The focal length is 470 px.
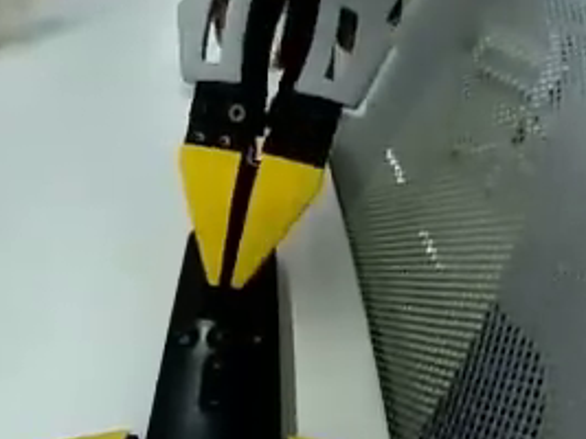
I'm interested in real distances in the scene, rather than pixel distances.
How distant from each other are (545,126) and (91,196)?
22.6cm

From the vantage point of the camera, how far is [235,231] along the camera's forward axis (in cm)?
17.5

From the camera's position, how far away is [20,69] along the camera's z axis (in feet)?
1.437

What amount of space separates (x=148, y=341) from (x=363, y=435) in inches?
3.31

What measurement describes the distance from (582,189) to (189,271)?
154 millimetres

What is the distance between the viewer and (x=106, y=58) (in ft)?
1.581

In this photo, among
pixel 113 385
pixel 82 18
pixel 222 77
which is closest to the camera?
pixel 113 385

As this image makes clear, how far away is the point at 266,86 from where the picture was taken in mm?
174

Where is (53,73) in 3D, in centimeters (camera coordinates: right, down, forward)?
(-24.8, -15.6, 42.5)

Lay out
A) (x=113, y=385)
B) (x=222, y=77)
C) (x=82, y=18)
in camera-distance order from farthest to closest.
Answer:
1. (x=82, y=18)
2. (x=222, y=77)
3. (x=113, y=385)

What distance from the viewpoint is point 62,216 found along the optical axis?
0.218m

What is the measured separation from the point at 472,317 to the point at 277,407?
7.7cm

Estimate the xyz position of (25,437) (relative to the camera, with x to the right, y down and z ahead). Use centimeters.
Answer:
(-8.2, 7.1, 11.7)

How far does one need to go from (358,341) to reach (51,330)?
117 millimetres

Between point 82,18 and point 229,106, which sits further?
point 82,18

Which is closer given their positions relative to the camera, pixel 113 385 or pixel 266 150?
pixel 113 385

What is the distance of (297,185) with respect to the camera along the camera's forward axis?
0.545ft

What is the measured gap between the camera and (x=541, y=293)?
0.141 meters

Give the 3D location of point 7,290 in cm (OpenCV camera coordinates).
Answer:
(-12.0, 3.2, 16.9)

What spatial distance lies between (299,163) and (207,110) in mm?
39

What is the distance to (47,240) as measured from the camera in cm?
20.1

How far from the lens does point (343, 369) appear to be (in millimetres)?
157

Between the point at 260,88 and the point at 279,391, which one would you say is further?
the point at 260,88
